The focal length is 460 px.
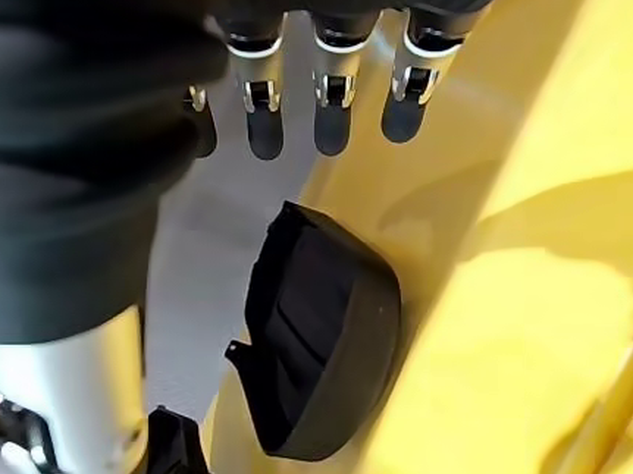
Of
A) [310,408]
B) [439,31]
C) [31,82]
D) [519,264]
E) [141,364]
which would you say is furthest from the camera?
[310,408]

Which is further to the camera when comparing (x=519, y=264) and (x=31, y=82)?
(x=519, y=264)

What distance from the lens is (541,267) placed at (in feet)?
0.552

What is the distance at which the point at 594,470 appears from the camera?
0.130m

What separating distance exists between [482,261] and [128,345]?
16.3cm

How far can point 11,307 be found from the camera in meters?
0.059

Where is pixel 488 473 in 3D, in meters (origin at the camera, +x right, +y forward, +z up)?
(0.060, 0.163, -0.082)

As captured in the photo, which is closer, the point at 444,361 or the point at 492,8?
the point at 444,361

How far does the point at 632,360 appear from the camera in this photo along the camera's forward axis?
0.129 metres

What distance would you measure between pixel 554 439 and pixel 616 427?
0.79 inches

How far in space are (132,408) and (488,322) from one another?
14.5cm

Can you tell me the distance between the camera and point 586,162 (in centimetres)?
16.3

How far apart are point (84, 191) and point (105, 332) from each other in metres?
0.025

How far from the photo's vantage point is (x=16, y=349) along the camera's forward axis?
0.063 meters

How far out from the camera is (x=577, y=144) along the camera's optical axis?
0.169 m

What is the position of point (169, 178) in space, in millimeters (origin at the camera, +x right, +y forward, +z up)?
(-20, 63, 8)

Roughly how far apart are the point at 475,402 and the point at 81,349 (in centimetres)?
15.4

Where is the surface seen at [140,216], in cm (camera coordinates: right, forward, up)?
(-2.4, 6.2, 0.3)

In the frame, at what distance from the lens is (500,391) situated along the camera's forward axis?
169mm

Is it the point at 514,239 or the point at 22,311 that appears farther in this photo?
the point at 514,239

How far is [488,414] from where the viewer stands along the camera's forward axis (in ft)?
0.563

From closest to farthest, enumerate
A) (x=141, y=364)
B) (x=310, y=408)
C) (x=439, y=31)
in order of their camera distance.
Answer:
(x=141, y=364)
(x=439, y=31)
(x=310, y=408)
